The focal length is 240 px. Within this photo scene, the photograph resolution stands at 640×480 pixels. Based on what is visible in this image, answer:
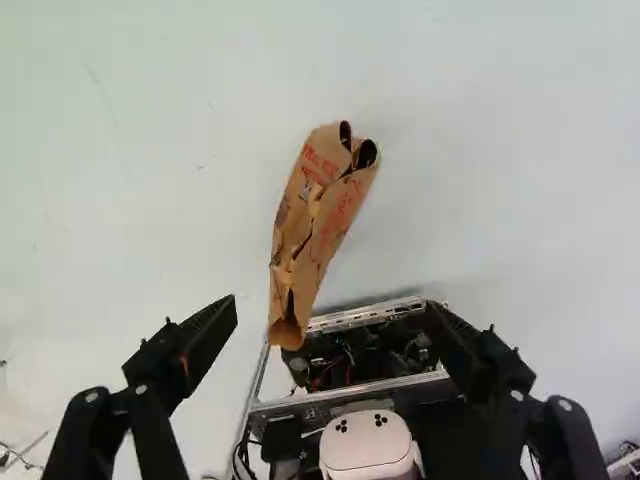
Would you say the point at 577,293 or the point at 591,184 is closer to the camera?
the point at 591,184

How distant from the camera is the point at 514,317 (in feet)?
2.65

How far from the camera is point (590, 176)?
2.009 ft

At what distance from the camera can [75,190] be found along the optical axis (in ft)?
2.00

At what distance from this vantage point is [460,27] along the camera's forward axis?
1.580 ft

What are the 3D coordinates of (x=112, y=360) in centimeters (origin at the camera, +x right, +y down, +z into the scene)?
(-81.6, 42.2, 88.4)

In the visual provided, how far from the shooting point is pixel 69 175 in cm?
59.4

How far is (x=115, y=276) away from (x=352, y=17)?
929mm

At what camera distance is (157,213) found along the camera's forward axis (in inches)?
25.26

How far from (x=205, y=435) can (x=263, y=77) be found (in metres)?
1.43

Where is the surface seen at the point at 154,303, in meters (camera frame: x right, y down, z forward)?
(-0.564, 0.177, 0.771)

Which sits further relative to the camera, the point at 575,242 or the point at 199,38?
the point at 575,242

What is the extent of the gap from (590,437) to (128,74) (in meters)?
0.82

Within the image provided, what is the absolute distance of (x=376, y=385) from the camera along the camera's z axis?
49.1 centimetres

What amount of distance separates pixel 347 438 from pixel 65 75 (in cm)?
94.3

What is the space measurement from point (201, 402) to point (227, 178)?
0.95 meters

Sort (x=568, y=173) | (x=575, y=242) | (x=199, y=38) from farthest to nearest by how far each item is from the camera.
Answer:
(x=575, y=242) → (x=568, y=173) → (x=199, y=38)

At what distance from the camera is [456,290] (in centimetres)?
75.7

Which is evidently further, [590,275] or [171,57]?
[590,275]

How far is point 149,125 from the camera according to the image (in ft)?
1.80

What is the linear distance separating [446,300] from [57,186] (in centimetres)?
115.0

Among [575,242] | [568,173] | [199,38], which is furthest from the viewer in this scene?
[575,242]

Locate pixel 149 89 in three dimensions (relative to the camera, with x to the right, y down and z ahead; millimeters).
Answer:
(-396, -353, 519)
